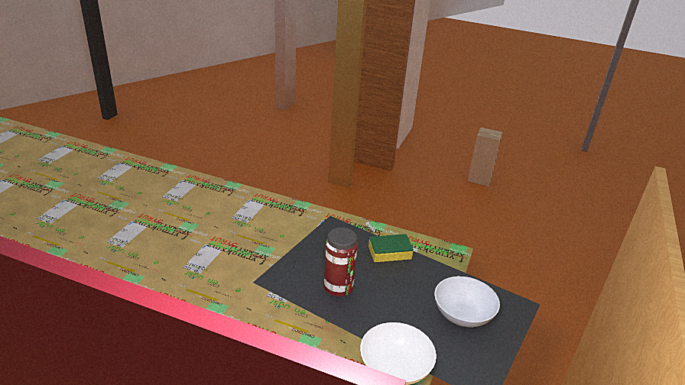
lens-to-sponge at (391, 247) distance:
1.4 m
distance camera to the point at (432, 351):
1.1 m
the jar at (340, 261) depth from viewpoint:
1.2 m
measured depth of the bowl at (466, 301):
1.3 m
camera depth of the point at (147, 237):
1.4 m
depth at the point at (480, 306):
1.3 m
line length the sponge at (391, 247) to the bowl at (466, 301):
0.2 m
